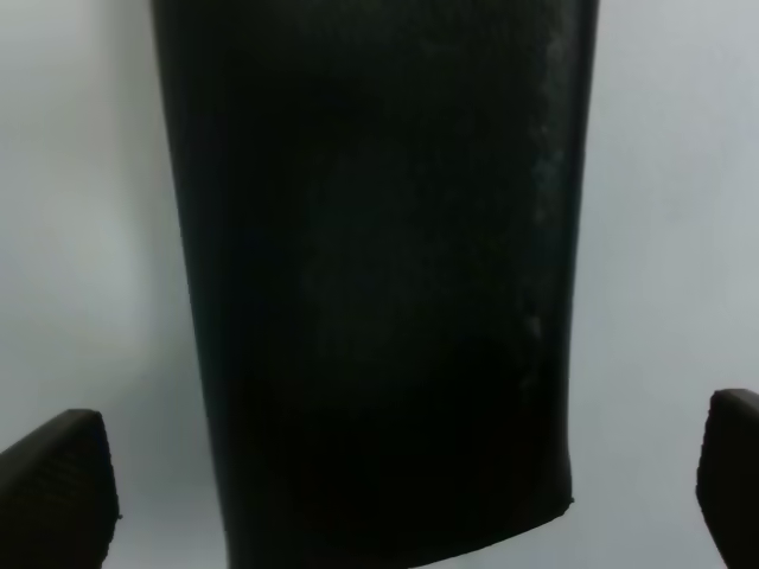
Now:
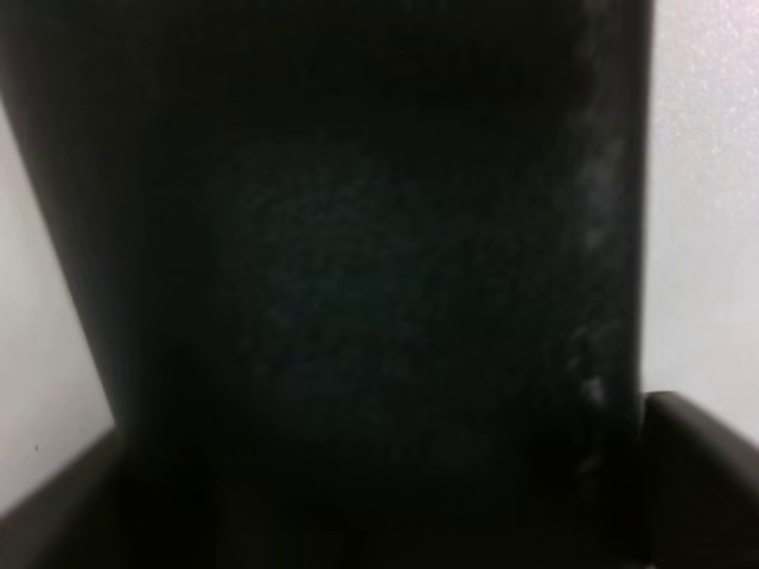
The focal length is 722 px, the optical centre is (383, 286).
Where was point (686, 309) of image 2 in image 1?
[650, 269]
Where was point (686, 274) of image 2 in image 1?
[649, 241]
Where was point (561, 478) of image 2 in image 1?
[549, 382]
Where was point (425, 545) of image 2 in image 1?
[446, 427]
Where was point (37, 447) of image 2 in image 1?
[145, 373]
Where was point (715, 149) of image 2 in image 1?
[668, 145]
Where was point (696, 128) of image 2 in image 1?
[653, 128]
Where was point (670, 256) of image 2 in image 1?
[637, 227]
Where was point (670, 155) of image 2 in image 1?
[635, 149]
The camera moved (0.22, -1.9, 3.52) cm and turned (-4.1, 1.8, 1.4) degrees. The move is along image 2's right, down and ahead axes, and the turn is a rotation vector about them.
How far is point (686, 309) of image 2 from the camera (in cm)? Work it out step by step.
In image 1: (650, 269)
Lens distortion: small
Corrected for the turn = (650, 269) rotated by (4.1, -1.8, -1.4) degrees = (625, 211)
Parallax in y = 211 - 309 = -98 px
Pixels from centre = 211 - 286 = -75 px
Depth = (focal length * move down - pixels from centre * move ahead) / parallax = (722 * (-1.9) - (-75) * 3.52) / (-98) = (-1371.8 - (-264)) / (-98) = -1107.8 / (-98) = 11.3 cm
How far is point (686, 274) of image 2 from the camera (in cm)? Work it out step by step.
In image 1: (649, 241)
Lens distortion: small
Corrected for the turn = (649, 241) rotated by (4.1, -1.8, -1.4) degrees = (624, 183)
Parallax in y = 183 - 274 = -91 px
Pixels from centre = 183 - 286 = -103 px
Depth = (focal length * move down - pixels from centre * move ahead) / parallax = (722 * (-1.9) - (-103) * 3.52) / (-91) = (-1371.8 - (-362.56)) / (-91) = -1009.24 / (-91) = 11.1 cm
